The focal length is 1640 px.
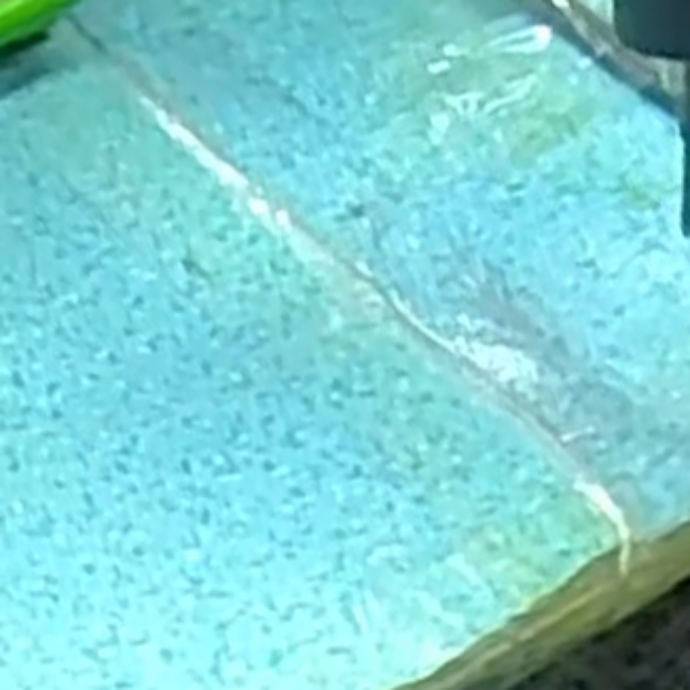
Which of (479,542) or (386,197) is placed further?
(386,197)

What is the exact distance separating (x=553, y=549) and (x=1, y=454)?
0.390 feet

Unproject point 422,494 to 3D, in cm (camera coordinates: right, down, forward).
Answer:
(1.6, 3.2, 35.3)

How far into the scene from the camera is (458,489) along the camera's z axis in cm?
35.5

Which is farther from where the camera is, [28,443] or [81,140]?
[81,140]

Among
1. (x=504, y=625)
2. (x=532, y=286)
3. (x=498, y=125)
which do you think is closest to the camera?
(x=504, y=625)

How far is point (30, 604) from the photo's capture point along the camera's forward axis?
323mm

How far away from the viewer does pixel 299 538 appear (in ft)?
1.120

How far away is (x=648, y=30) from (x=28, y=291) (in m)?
0.152

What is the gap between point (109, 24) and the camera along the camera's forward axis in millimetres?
455

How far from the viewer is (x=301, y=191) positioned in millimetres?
414

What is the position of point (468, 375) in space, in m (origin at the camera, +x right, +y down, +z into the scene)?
(0.028, 0.007, 0.377)

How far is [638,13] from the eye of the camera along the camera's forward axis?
326mm

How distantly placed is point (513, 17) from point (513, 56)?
2.0 centimetres

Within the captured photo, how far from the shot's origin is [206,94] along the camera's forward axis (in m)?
0.436

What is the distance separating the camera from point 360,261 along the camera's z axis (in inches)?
15.70

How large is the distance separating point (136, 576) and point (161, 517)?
0.016m

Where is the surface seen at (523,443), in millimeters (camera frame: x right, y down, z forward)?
(39, 22, 366)

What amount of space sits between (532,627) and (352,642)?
0.038 m

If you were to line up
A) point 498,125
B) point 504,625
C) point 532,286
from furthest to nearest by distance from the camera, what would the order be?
point 498,125, point 532,286, point 504,625

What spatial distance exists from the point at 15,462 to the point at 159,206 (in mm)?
88

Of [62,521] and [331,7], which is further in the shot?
[331,7]

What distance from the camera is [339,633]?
1.070 feet
